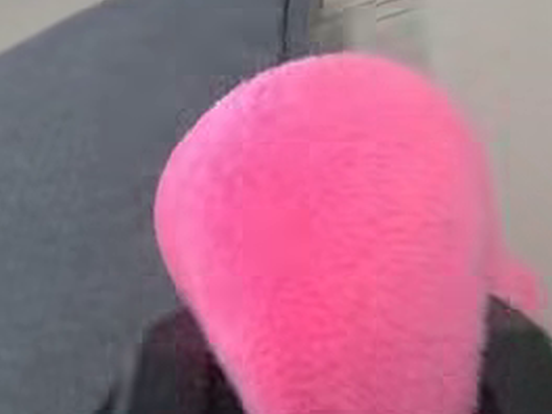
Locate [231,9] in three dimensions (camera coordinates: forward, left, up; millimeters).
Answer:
(243, 13, 57)

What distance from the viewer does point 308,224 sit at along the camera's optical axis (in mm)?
70

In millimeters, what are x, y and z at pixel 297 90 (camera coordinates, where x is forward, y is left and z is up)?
(78, -2, 11)

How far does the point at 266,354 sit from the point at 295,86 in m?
0.026

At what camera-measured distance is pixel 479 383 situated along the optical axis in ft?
0.228

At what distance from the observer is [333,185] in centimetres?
7.2

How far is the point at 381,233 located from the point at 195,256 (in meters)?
0.017

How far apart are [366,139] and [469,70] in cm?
16.7

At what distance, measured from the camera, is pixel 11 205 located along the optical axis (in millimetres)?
225

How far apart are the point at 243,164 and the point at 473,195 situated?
0.021 meters

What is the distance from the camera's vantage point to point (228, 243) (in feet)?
0.237

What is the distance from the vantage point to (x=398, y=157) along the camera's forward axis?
0.241 feet

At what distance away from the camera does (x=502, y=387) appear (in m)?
0.068

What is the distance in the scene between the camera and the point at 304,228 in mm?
70

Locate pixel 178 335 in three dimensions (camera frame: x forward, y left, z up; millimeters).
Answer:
(76, 9, -12)

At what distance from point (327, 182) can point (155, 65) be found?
17.7 cm

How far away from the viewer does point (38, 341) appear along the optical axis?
0.606 ft
